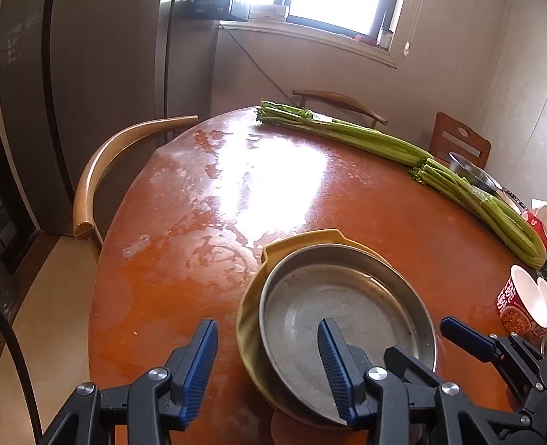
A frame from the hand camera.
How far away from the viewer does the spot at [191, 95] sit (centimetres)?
~92.7 cm.
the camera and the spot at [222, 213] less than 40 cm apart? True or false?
True.
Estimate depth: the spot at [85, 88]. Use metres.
~0.578 m.
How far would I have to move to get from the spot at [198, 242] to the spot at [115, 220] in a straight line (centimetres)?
~9.9 cm.
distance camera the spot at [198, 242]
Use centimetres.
~23.4 cm.
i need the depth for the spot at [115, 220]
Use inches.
~9.2 in.
